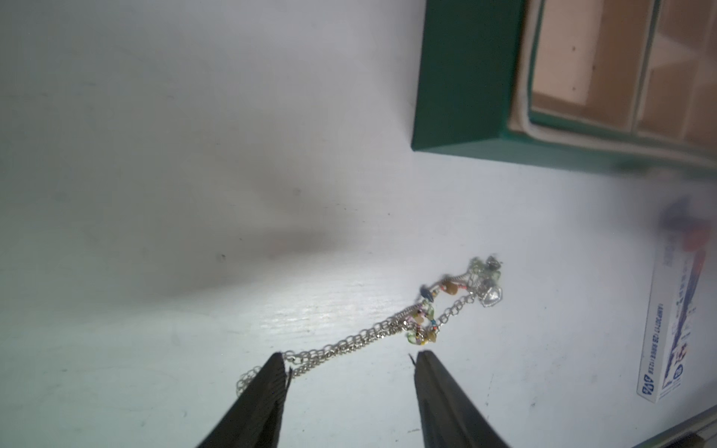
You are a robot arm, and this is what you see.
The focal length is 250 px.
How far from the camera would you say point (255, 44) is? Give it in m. 0.109 m
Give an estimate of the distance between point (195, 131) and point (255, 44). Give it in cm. 4.4 cm
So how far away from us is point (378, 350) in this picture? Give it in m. 0.158 m
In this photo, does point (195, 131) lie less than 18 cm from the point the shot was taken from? yes
